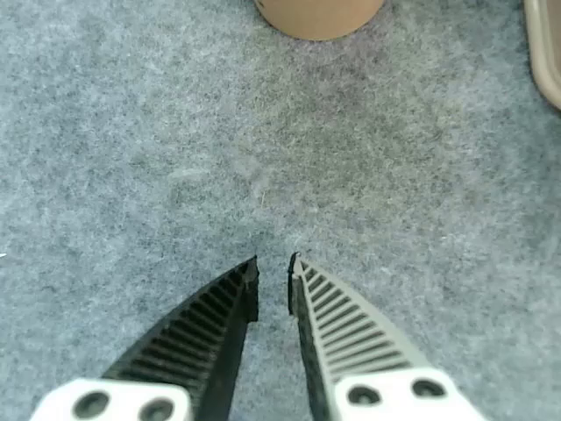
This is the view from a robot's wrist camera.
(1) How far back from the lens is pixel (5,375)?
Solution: About 17.0 centimeters.
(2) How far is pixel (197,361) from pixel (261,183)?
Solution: Roughly 9.3 centimeters in a straight line.
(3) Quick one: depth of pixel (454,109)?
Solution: Around 16.7 centimeters.
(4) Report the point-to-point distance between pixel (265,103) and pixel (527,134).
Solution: I'd say 11.0 centimeters.
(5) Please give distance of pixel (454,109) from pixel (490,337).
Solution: Around 9.3 centimeters.
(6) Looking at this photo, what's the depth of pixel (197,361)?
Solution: Somewhere near 8.9 centimeters.
